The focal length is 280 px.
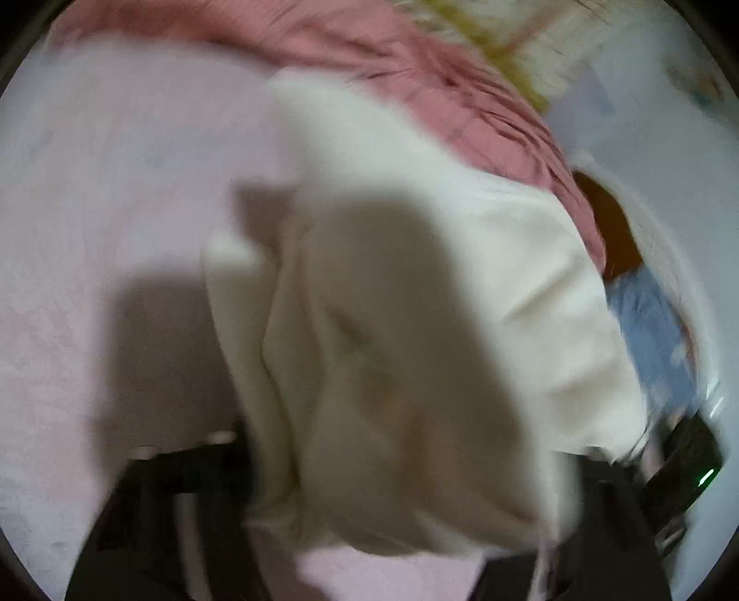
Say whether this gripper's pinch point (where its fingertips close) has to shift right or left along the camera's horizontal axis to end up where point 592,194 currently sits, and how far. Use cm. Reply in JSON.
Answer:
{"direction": "right", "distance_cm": 112.1}

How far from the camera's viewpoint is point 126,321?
9.0 cm

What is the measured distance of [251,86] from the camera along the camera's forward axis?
0.767ft

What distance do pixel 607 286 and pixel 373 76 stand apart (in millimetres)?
1107

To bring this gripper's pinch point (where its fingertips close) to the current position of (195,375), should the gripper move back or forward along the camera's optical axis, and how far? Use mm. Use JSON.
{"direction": "back", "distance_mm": 28}

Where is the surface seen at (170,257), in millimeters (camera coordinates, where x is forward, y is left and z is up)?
(111, 95, 24)

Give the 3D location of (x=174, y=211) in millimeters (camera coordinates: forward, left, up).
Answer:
(122, 105, 53)

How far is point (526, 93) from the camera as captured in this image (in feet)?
2.531

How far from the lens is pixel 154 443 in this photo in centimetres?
7.8

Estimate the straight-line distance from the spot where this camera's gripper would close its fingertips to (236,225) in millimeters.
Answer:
111

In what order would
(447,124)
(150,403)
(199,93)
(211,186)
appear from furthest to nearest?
(447,124) > (199,93) > (211,186) > (150,403)

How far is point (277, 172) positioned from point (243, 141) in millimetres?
44

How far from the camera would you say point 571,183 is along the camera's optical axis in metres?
0.695

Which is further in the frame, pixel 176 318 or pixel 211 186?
pixel 211 186

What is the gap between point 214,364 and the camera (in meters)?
0.110

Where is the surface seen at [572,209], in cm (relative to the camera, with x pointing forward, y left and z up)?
(71.8, -67.5, 32.7)

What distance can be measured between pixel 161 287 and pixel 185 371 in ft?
0.136

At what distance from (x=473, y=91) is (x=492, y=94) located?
2.32 inches

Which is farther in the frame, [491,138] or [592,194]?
[592,194]

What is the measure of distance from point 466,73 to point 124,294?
32.18 inches

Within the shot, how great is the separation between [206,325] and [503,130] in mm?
707

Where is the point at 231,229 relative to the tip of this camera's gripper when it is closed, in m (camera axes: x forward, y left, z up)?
(0.010, 0.075, 0.078)

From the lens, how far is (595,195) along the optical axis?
984mm

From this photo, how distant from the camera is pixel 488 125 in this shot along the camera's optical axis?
0.499 metres

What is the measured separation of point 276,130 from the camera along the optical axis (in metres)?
0.212

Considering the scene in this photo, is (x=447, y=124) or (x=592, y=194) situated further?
(x=592, y=194)

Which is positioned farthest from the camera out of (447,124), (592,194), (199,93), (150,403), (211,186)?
(592,194)
